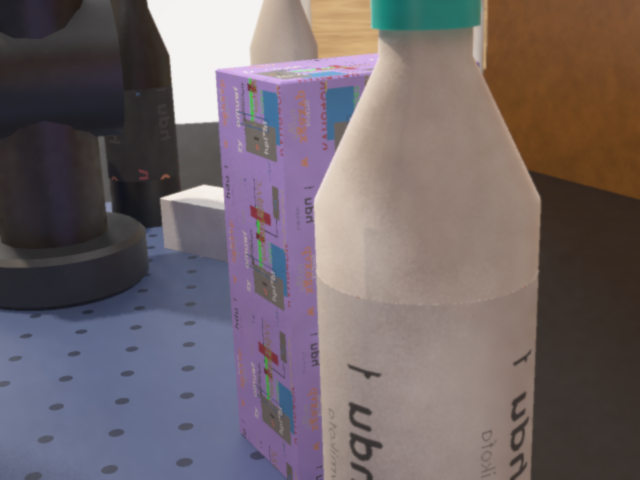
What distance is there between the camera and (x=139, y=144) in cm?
73.6

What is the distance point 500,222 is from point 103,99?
391 mm

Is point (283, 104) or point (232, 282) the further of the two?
point (232, 282)

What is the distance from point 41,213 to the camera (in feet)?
1.925

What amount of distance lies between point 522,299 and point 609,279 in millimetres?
2351

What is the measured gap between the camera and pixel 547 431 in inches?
67.28

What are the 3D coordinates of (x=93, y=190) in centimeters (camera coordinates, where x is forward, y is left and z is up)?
(60.5, 15.1, 3.3)

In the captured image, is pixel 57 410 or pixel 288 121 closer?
pixel 288 121

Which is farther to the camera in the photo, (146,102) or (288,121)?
(146,102)

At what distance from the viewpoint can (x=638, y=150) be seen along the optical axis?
10.573 ft

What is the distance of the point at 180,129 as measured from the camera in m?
4.956

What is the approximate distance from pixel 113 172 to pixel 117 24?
0.120m

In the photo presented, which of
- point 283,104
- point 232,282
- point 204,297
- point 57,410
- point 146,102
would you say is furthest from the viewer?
point 146,102

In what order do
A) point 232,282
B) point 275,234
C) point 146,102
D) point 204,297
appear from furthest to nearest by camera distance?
point 146,102 → point 204,297 → point 232,282 → point 275,234

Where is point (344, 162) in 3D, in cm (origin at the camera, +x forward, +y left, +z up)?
(24.9, -0.7, 2.1)

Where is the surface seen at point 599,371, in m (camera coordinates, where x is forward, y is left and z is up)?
(1.943, -0.599, -0.282)

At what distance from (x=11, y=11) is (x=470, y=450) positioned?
0.414 metres

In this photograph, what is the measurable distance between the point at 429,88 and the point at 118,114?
1.257ft

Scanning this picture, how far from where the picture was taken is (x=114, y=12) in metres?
0.719

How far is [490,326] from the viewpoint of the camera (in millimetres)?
244

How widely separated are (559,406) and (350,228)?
166.1 centimetres

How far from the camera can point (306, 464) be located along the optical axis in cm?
37.2

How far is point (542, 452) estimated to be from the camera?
1.638m
